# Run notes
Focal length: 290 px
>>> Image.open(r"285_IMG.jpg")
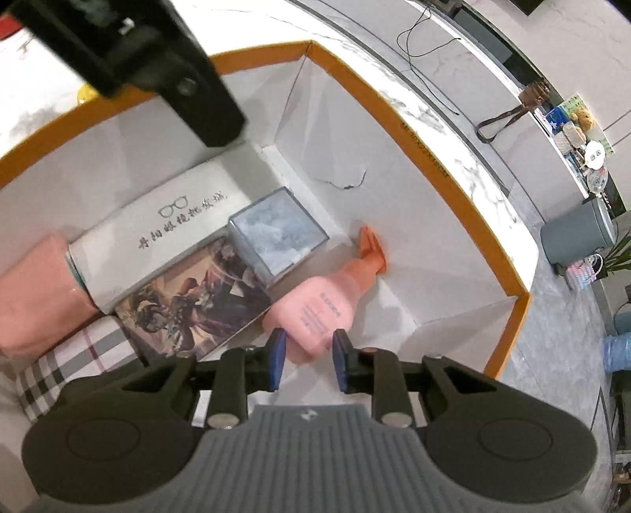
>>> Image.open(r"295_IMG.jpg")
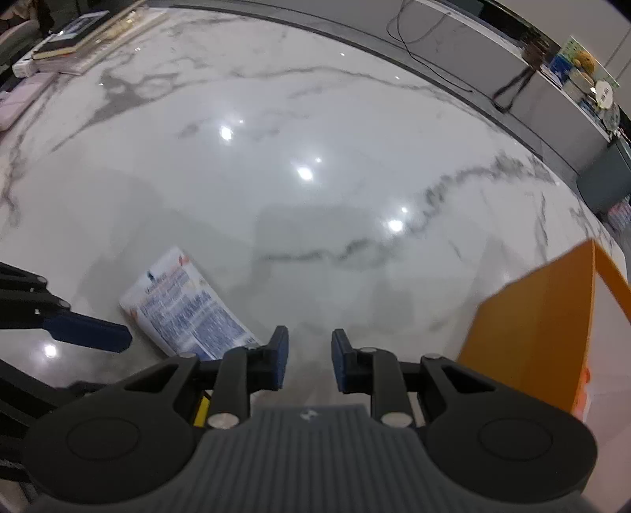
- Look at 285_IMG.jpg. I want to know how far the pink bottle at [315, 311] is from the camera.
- 19.3 centimeters
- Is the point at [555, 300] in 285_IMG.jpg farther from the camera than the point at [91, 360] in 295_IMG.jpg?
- yes
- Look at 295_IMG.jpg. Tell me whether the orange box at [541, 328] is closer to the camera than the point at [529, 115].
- yes
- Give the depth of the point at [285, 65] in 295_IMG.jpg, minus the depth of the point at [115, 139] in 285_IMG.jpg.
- 17.8 centimeters
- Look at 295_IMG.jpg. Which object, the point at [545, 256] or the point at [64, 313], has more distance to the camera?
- the point at [545, 256]
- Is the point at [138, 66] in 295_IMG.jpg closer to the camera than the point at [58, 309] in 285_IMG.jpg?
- no
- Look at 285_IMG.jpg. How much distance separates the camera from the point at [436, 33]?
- 106.2 centimeters
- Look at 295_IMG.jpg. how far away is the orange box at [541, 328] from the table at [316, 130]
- 24.4 centimeters
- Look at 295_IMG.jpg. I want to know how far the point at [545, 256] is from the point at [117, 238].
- 41.2 centimeters
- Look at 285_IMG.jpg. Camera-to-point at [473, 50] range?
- 103.9 centimeters
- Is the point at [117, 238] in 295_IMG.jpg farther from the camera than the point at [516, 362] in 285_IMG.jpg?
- no
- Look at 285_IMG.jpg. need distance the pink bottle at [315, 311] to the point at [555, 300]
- 152.3 centimeters
